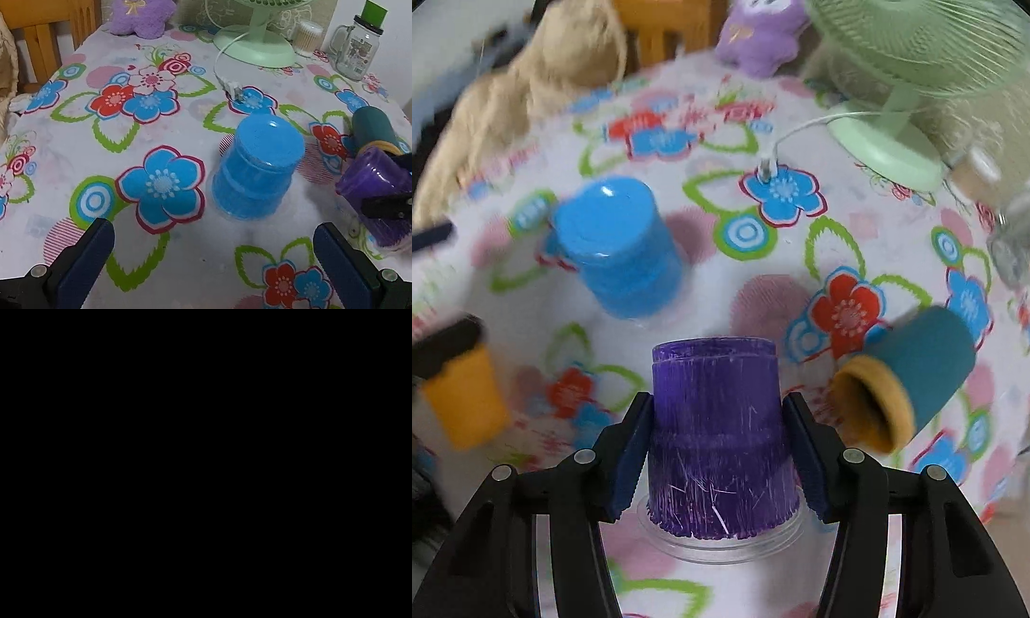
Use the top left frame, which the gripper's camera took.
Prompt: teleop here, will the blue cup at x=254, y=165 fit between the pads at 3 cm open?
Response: no

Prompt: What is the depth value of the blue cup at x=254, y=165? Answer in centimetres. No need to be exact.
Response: around 16 cm

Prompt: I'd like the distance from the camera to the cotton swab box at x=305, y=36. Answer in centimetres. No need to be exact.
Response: around 46 cm

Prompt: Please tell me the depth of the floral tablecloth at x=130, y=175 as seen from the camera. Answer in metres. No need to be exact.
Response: around 0.22 m

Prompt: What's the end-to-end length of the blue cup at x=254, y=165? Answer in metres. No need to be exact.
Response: around 0.09 m

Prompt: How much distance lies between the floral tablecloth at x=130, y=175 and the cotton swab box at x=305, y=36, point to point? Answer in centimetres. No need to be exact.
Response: around 46 cm

